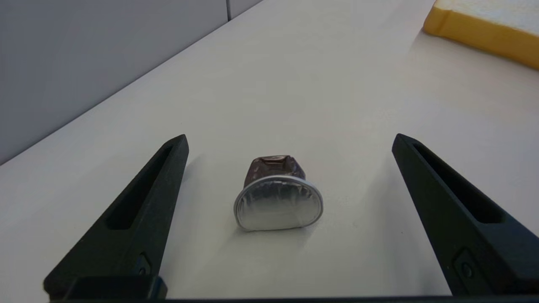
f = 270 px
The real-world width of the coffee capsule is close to 3.1 centimeters.
